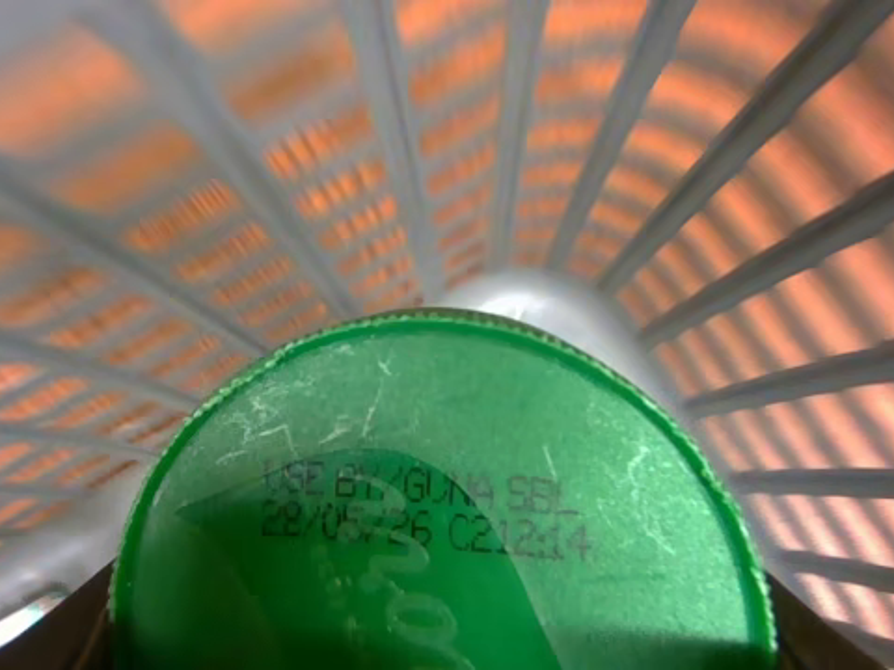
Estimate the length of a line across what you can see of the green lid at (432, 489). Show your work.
True span ≈ 6.5 cm
Edge pixels: (142, 488), (722, 491)
Span in pixels = √((722 − 142)² + (491 − 488)²) = 580 px
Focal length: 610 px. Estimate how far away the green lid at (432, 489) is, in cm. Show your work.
Distance = focal length × true span ÷ span in pixels = 610 × 6.5 ÷ 580 = 6.8 cm
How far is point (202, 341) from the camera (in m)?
0.215
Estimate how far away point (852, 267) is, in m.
0.155
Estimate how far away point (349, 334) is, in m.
0.071
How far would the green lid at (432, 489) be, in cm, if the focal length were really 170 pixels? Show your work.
Distance = focal length × true span ÷ span in pixels = 170 × 6.5 ÷ 580 = 1.9 cm
